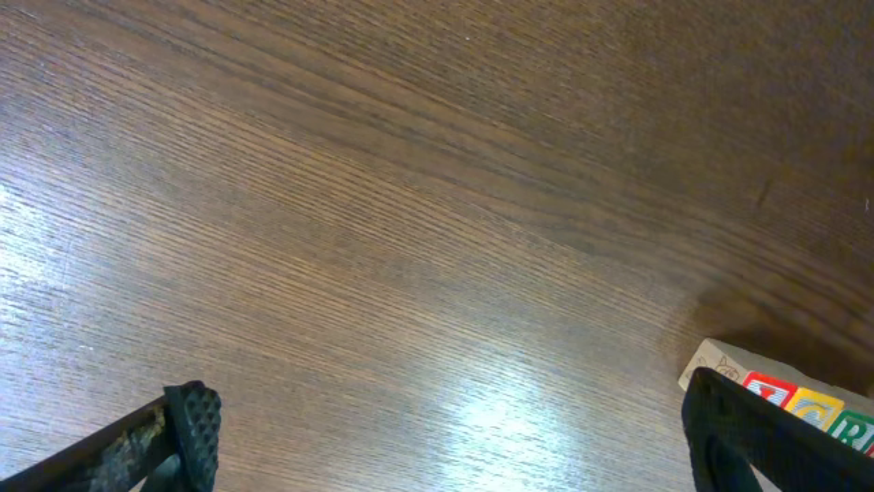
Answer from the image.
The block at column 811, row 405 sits 8.6 inches from the gripper's fingertips.
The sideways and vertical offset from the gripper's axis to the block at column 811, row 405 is 7.1 inches to the right and 3.5 inches down.
